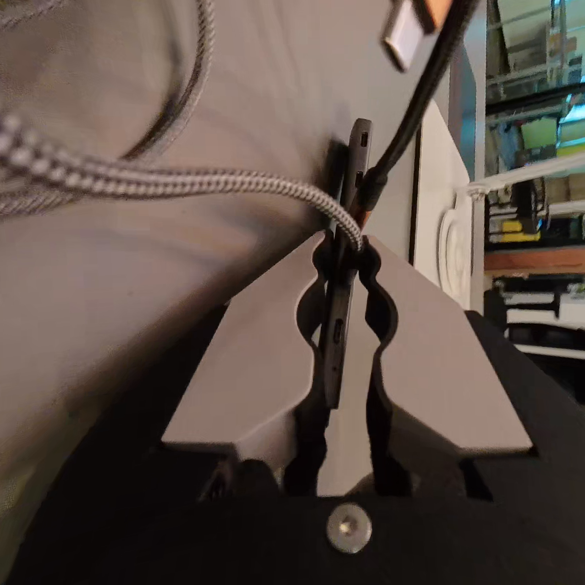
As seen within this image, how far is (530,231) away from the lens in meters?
1.875

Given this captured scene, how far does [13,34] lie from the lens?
7.7cm

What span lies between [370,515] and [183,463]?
32 millimetres

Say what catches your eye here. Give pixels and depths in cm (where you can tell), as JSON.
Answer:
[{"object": "grey braided cable", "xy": [193, 179]}, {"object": "hub", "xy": [338, 330], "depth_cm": 12.8}]

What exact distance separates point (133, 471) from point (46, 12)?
0.090 metres

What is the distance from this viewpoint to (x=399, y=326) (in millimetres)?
87

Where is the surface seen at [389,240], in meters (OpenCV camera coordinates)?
(0.060, -0.031, 0.212)

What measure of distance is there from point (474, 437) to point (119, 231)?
0.287 feet

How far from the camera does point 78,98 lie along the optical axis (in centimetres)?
8.6

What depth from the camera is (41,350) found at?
8.2cm

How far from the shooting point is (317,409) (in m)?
0.078

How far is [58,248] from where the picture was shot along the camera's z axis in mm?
84

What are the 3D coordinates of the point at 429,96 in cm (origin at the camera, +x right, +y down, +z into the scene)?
(2.9, -4.1, 7.2)

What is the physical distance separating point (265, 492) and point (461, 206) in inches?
13.09

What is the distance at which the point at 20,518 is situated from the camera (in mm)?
80
